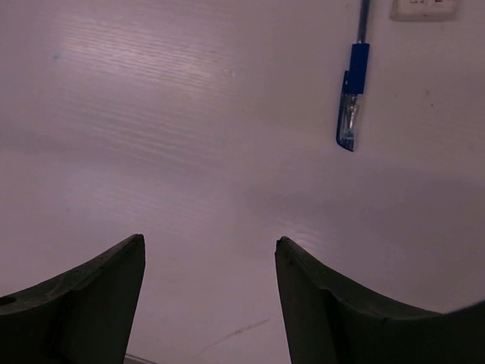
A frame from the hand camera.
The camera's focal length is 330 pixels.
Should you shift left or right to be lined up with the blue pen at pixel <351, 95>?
right
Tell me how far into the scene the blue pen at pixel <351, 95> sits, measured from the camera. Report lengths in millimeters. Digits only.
208
